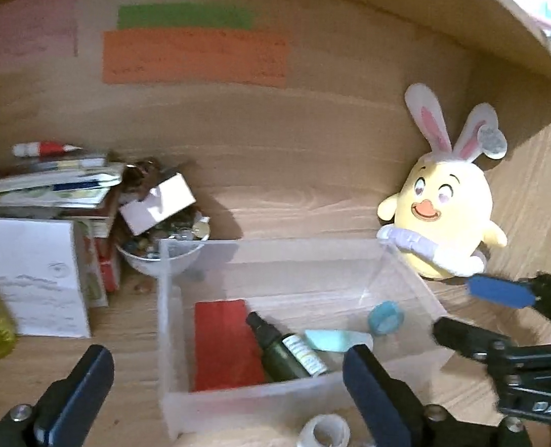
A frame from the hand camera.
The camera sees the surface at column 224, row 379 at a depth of 213 mm.
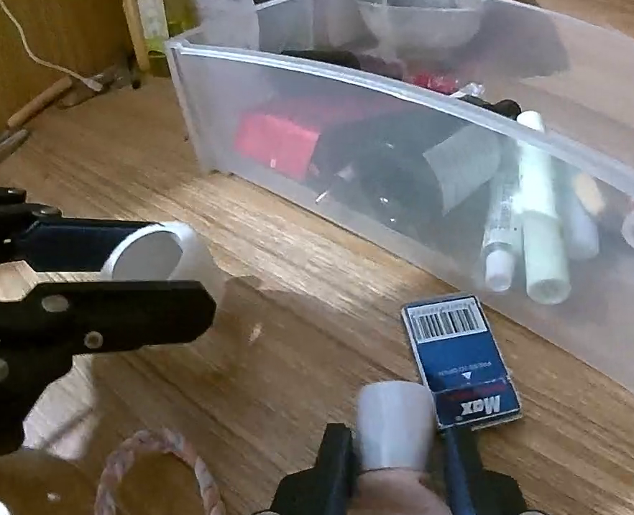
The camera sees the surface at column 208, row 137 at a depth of 217 mm.
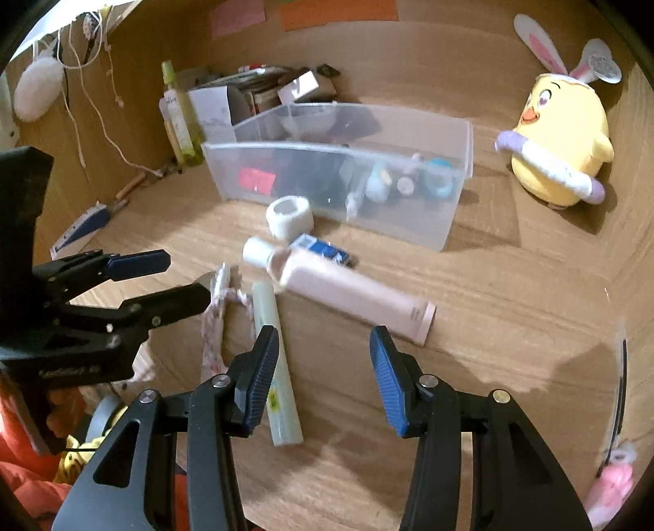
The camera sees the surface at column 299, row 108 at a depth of 305 mm.
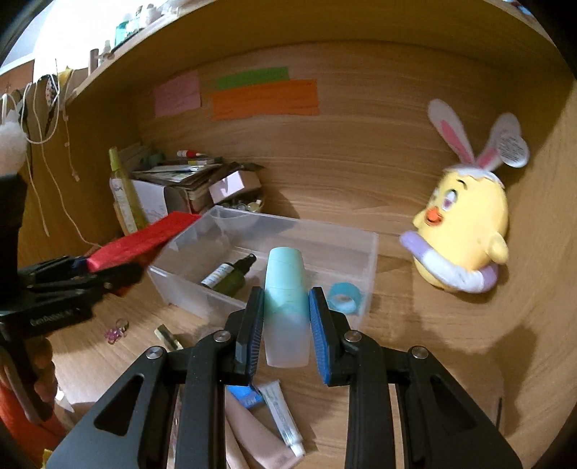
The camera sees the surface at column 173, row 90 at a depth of 367 mm.
